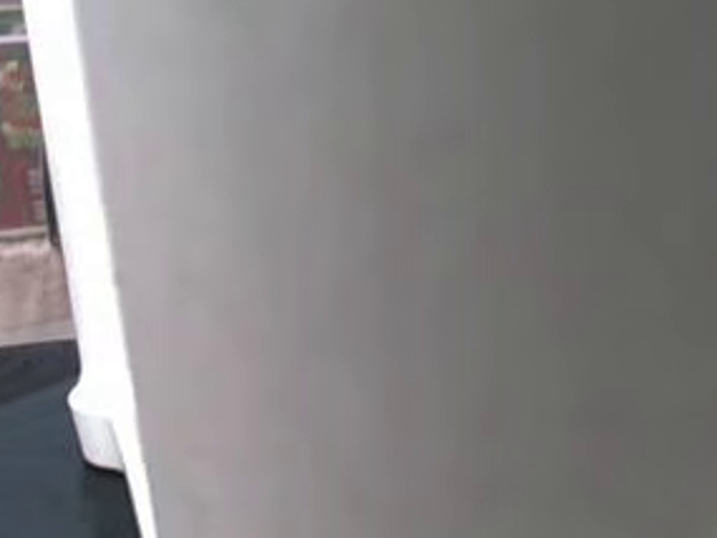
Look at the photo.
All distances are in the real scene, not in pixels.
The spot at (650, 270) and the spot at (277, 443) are 0.020 m apart.
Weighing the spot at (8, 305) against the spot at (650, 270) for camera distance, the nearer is the spot at (650, 270).
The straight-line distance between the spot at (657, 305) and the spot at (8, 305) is 1.011 m.
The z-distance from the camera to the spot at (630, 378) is 0.046 m.
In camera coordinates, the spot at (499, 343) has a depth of 0.046 m.
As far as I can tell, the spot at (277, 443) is 0.050 m from the camera.
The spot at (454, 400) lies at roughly 0.047 m from the camera.
